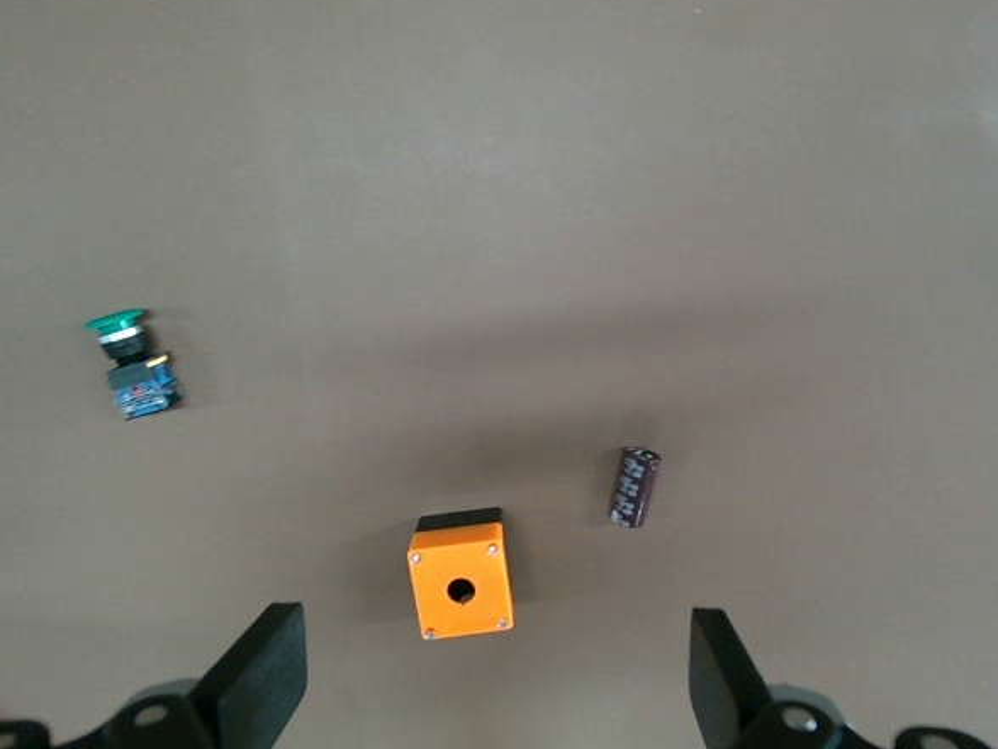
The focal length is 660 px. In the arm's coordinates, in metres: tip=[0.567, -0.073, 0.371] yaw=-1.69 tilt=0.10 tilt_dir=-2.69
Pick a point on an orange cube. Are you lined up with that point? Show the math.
Orange cube: pixel (459, 580)
Spot straight below the gripper: (504, 367)
Offset right in the picture: about -0.040 m
Offset up in the picture: about -0.163 m
Picture right, in the arm's axes = (cos(yaw), sin(yaw)) = (cos(-1.69), sin(-1.69)) = (-0.119, -0.993)
Picture up, in the arm's axes = (-sin(yaw), cos(yaw)) = (0.993, -0.119)
Move = offset right * picture right + offset up * picture up = -0.040 * (-0.119, -0.993) + (-0.163) * (0.993, -0.119) = (-0.157, 0.059) m
Target = tip + move = (0.567, -0.073) + (-0.157, 0.059) = (0.410, -0.014) m
Distance to move = sqrt((-0.157)^2 + 0.059^2) = 0.168 m
Lined up (within 0.02 m)? 0.168 >= 0.02, so no
